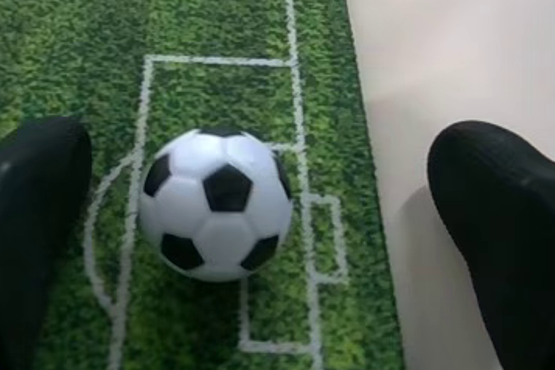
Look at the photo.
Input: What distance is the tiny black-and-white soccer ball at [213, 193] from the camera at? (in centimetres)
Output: The depth is 8.5cm.
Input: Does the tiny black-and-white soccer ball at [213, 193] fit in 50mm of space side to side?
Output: yes
